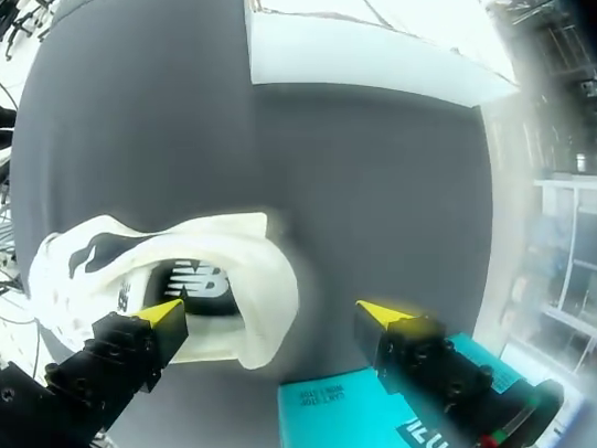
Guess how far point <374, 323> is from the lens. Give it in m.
0.087 m.
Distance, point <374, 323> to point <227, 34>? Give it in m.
0.266 m.
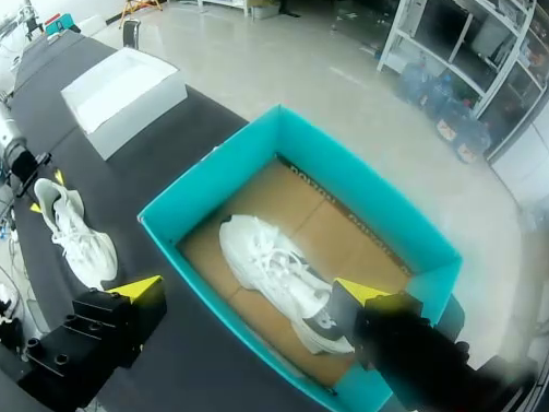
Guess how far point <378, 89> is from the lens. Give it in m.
1.897 m.
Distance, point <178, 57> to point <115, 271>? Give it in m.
2.445 m.
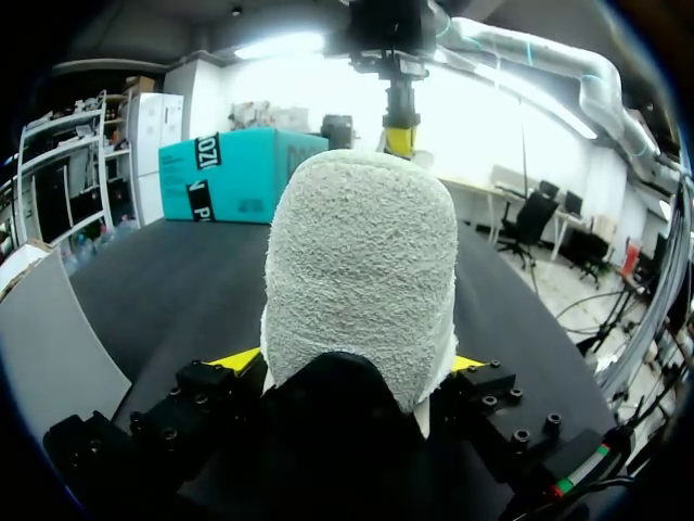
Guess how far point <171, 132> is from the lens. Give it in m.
1.993 m.
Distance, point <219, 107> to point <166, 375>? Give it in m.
4.051 m.
